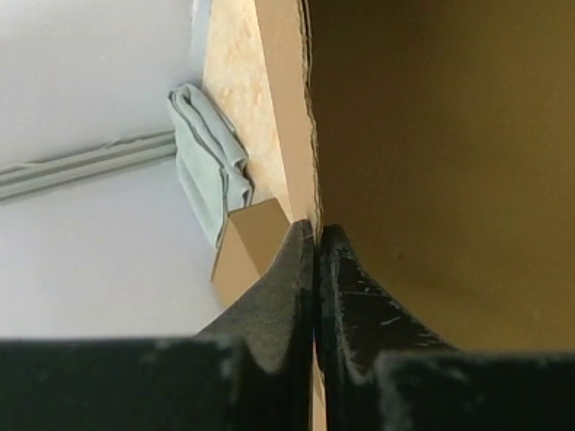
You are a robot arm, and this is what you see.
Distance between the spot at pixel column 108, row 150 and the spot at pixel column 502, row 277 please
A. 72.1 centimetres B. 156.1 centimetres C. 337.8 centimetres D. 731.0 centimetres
A
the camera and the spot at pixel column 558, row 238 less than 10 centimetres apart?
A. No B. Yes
A
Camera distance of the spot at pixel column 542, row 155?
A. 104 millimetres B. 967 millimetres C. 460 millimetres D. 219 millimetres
D
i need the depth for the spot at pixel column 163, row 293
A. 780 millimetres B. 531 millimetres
A
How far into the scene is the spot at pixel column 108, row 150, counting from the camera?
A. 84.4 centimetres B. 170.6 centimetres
A
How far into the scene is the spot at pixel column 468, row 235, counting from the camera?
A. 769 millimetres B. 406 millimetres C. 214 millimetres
C
